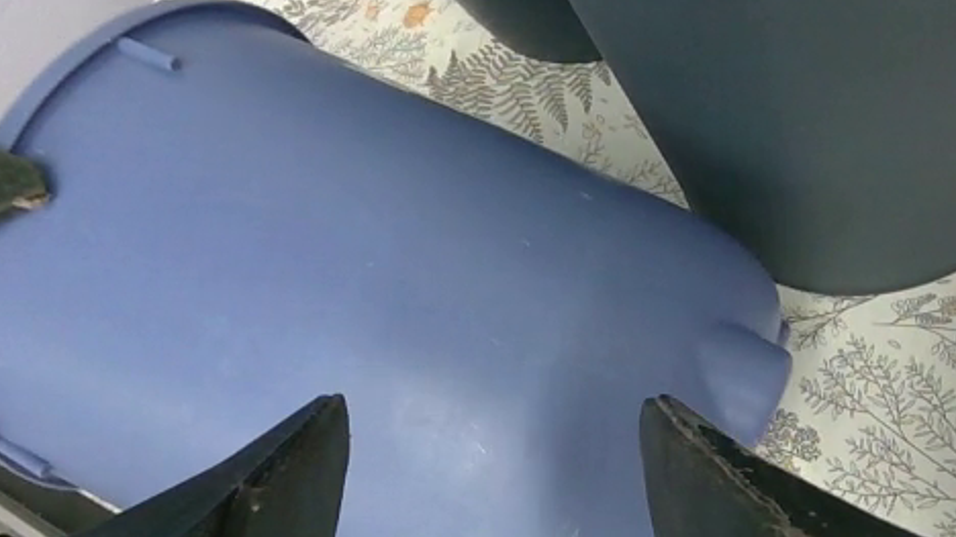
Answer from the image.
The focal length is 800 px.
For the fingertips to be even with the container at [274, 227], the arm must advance 10.7 centimetres.
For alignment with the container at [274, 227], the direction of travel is left.
